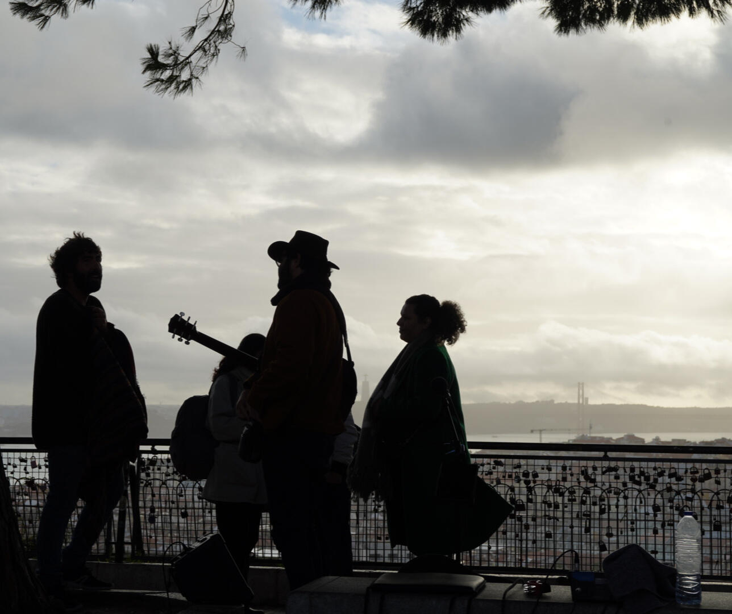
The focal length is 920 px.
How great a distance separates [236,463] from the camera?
570 cm

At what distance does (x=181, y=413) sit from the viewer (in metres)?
5.86

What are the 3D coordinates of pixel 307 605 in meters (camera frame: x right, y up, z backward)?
(-0.26, -1.31, -4.03)

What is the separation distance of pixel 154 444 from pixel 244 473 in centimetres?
181

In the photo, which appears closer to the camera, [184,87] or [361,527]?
[361,527]

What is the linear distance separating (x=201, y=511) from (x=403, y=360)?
2.49m

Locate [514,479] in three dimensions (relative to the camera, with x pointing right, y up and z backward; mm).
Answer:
(1125, -1311, -6961)

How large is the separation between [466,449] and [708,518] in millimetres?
2562

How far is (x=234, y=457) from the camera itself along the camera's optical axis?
572 centimetres

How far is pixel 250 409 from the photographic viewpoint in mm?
4574

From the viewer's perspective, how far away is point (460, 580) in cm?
405

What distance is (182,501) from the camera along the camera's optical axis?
24.0ft

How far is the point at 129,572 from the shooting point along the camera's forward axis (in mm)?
6977

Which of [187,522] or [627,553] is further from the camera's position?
[187,522]

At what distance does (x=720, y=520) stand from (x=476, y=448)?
6.07ft

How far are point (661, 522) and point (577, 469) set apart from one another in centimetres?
71

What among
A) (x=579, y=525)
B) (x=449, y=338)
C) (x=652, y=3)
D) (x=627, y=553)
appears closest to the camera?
(x=627, y=553)

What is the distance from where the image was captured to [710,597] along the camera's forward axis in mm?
4020

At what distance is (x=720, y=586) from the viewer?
6.43 m

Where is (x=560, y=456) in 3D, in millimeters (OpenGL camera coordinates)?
(1463, -1125, -6883)

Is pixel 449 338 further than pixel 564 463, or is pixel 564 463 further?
pixel 564 463

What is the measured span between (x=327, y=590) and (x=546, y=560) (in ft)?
10.6

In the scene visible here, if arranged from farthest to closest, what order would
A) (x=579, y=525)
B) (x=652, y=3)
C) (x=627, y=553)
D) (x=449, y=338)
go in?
(x=652, y=3)
(x=579, y=525)
(x=449, y=338)
(x=627, y=553)
